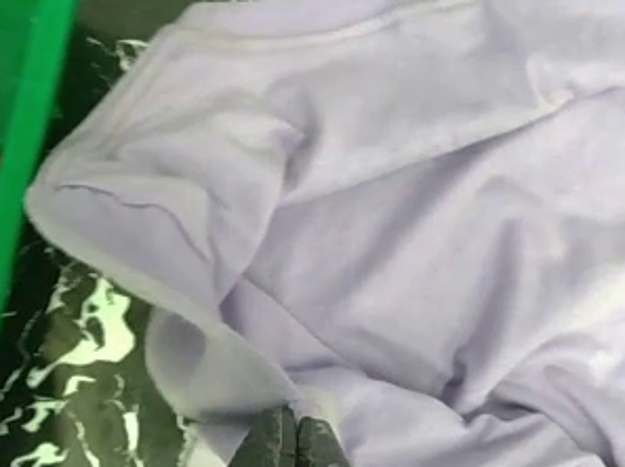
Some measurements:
The depth of the spot at (407, 440) is 35.3 cm.
As the crow flies, the spot at (70, 57) to the spot at (320, 131) is 11.6 cm.
The estimated depth of the spot at (93, 297) from the camera is 36.4 cm.
Looking through the camera, the spot at (70, 57) is about 37.3 cm away.
